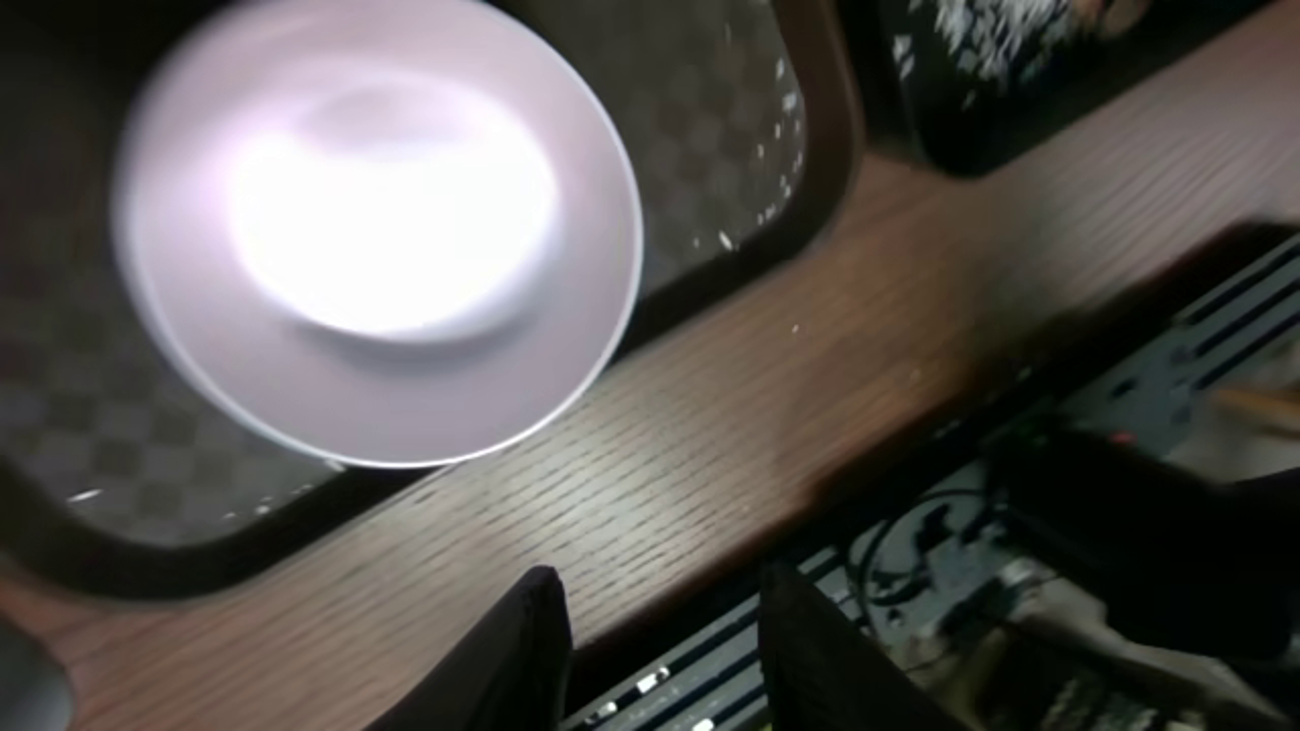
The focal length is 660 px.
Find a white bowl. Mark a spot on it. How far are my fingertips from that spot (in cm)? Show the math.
Where the fingertips would meet: at (647, 600), depth ≈ 9.5 cm
White bowl: at (376, 206), depth ≈ 18.9 cm
Ahead = object depth - fingertip depth = 18.9 - 9.5 = 9.4 cm
Right of the fingertips ≈ -7.9 cm
Down from the fingertips ≈ -8.0 cm
Distance = sqrt(ahead^2 + right^2 + down^2) = sqrt(9.4^2 + (-7.9)^2 + (-8.0)^2) = 14.7 cm
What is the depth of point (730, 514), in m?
0.280
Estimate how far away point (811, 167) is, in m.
0.242
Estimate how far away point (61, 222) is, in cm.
17.3
